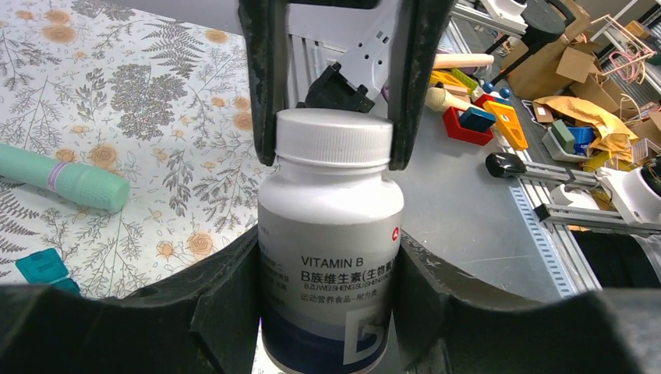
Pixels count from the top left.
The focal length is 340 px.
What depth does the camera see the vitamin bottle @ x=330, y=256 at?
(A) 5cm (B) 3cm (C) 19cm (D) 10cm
(D)
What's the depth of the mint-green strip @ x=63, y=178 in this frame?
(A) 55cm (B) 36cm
(B)
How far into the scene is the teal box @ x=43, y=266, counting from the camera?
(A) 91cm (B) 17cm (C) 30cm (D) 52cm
(C)
